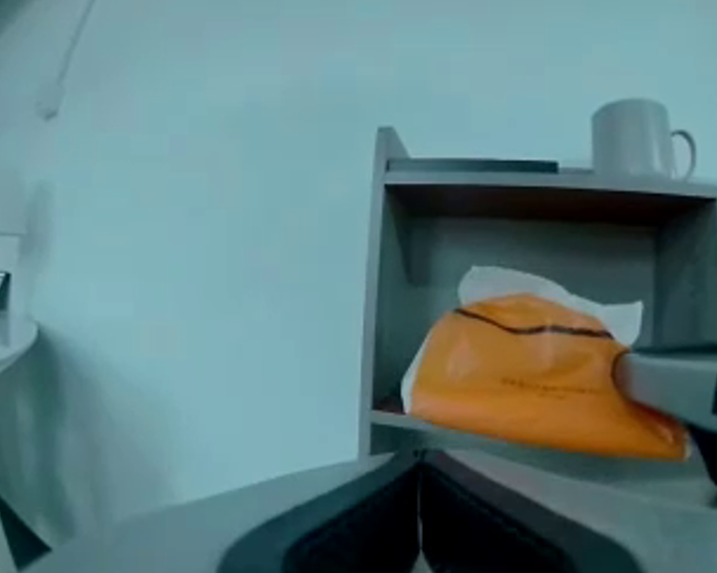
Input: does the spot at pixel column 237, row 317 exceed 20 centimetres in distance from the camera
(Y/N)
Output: Y.
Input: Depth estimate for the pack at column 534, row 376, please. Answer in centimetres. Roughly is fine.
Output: The pack at column 534, row 376 sits about 17 centimetres away.
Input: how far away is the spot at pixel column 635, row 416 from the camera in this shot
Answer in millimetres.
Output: Approximately 146 millimetres.
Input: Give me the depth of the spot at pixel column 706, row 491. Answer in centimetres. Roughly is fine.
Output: Approximately 28 centimetres.
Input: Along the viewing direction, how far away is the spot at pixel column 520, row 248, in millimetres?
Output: The depth is 389 millimetres.
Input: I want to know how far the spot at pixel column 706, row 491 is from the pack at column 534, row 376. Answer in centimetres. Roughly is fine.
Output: Looks like 42 centimetres.
